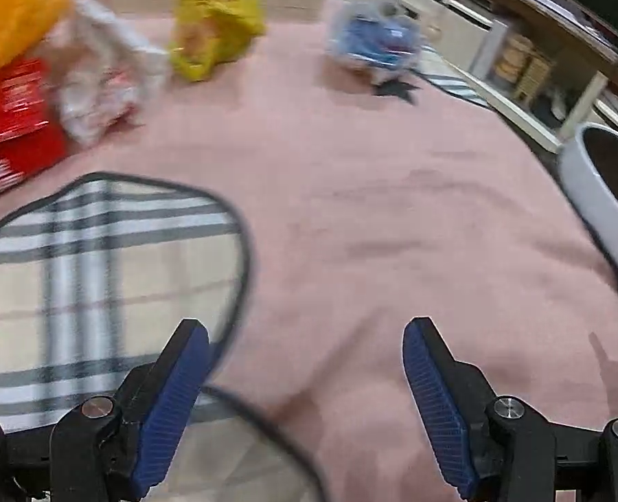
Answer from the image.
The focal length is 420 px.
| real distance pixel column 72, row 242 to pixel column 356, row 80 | 215 mm |
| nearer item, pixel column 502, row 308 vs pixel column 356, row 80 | pixel column 502, row 308 |
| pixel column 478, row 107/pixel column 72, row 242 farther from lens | pixel column 478, row 107 |
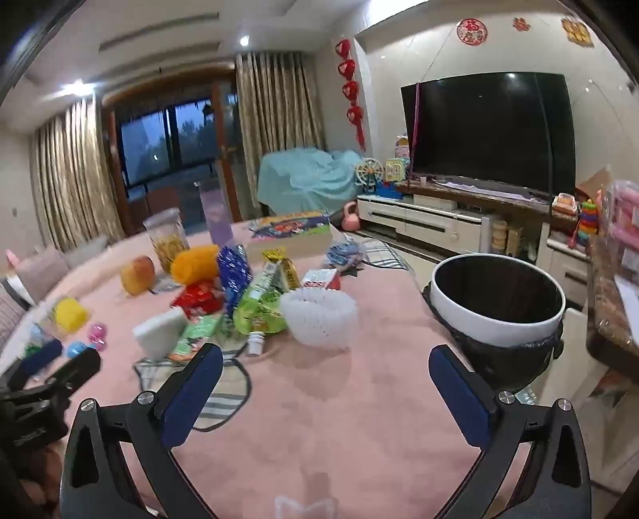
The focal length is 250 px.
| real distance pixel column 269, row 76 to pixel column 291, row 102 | 450 mm |
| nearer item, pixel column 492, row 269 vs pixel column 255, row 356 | pixel column 255, row 356 |
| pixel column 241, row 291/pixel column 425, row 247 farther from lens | pixel column 425, row 247 |
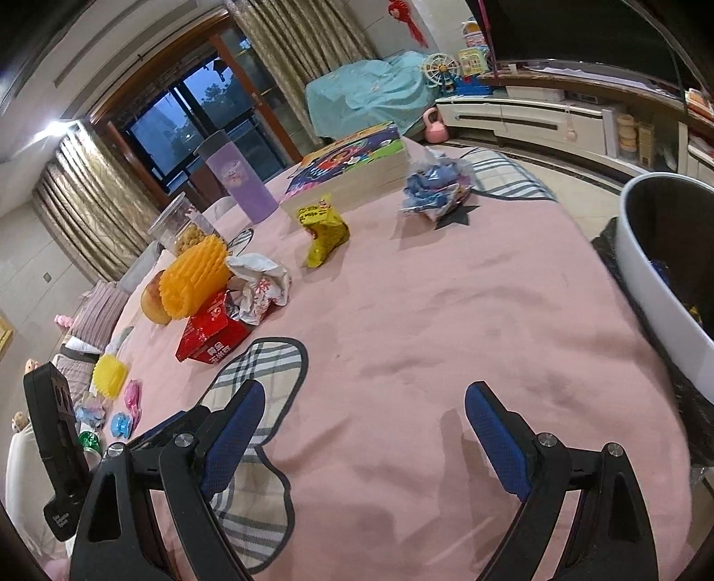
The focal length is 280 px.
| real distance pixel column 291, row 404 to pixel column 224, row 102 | 4144 mm |
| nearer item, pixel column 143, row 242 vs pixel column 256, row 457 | pixel column 256, row 457 |
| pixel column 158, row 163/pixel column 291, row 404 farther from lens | pixel column 158, row 163 |
